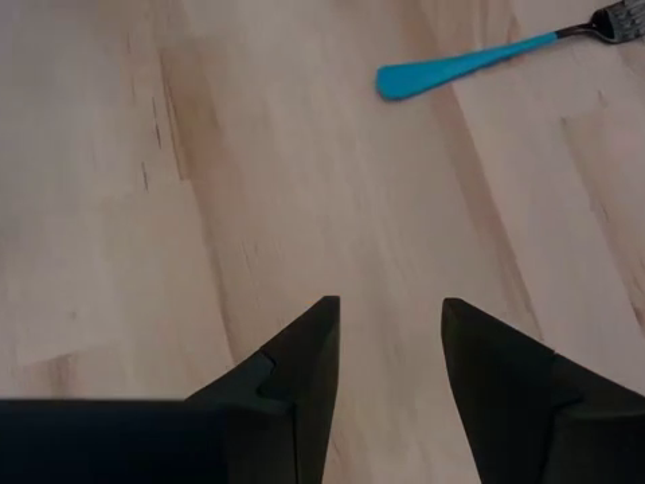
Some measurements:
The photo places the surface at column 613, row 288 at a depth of 19.4 centimetres.
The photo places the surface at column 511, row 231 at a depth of 20.2 centimetres.
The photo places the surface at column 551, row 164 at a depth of 20.8 centimetres.
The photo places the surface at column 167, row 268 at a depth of 20.7 centimetres.
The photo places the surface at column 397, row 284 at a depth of 20.0 centimetres.
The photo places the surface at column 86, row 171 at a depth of 21.9 centimetres.
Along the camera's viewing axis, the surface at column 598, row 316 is 19.2 centimetres out.
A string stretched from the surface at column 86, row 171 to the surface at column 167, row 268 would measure 6.3 centimetres.
